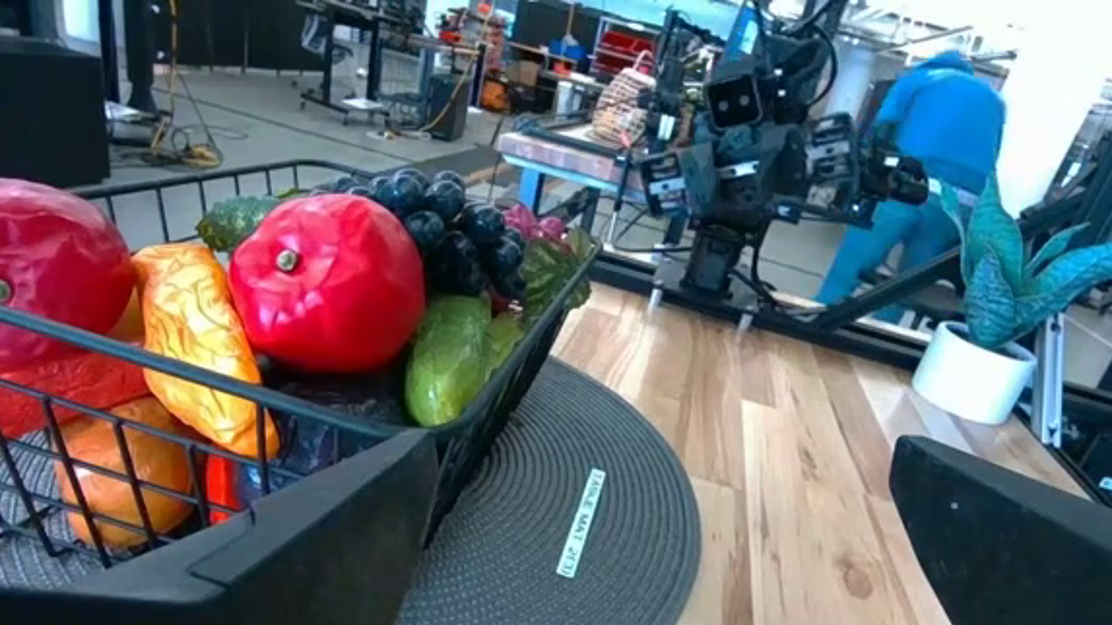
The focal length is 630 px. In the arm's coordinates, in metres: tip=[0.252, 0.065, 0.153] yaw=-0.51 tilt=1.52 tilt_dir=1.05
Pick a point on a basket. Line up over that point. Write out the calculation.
Basket: at (113, 495)
Going straight down, the gripper lands: below the picture
Gap right in the picture ≈ -0.180 m
Gap up in the picture ≈ 0.102 m
Picture right, in the arm's axes = (cos(yaw), sin(yaw)) = (cos(-0.51), sin(-0.51)) = (0.873, -0.488)
Picture up, in the arm's axes = (-sin(yaw), cos(yaw)) = (0.488, 0.873)
Move = gap right × picture right + gap up × picture up = -0.180 × (0.873, -0.488) + 0.102 × (0.488, 0.873) = (-0.107, 0.177) m
Target = tip + move = (0.252, 0.065) + (-0.107, 0.177) = (0.145, 0.242) m
Distance to move = √((-0.107)² + 0.177²) = 0.207 m
Lined up already (within 0.02 m)? 0.207 ≥ 0.02, so no
